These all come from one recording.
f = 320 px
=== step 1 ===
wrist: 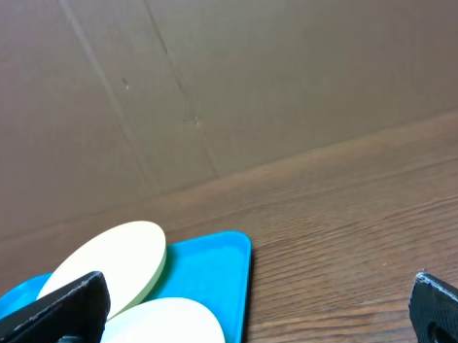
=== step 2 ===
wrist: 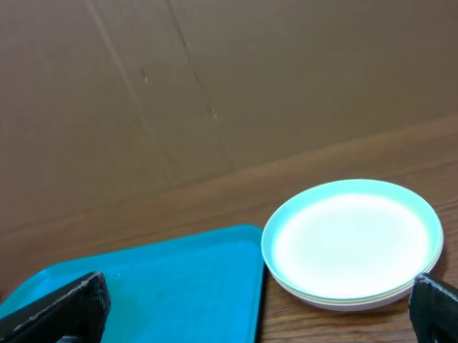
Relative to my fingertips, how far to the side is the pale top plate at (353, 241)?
Should be 0.103 m to the right.
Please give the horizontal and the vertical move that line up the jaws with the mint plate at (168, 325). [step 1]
I'd say 0.095 m to the left and 0.211 m down.
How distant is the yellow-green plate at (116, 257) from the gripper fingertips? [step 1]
roughly 0.443 m
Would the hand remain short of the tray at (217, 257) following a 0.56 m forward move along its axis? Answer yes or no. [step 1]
No.
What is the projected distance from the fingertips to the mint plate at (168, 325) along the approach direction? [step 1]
Around 0.161 m forward.
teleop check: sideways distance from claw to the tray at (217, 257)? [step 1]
0.055 m to the left.
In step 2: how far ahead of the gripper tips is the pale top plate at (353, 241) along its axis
Still 0.212 m.
